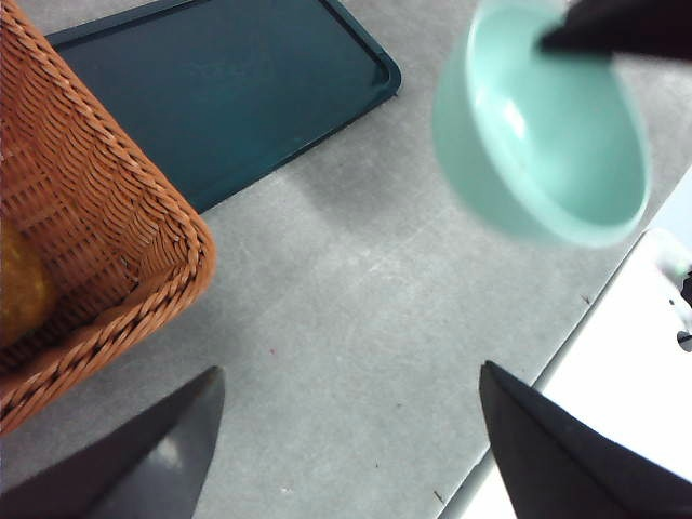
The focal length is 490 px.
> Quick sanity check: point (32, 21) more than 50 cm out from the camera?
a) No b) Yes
a
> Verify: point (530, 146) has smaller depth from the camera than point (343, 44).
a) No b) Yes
b
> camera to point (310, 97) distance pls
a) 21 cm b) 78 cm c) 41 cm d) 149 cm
c
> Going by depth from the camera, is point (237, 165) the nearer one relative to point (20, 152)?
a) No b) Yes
a
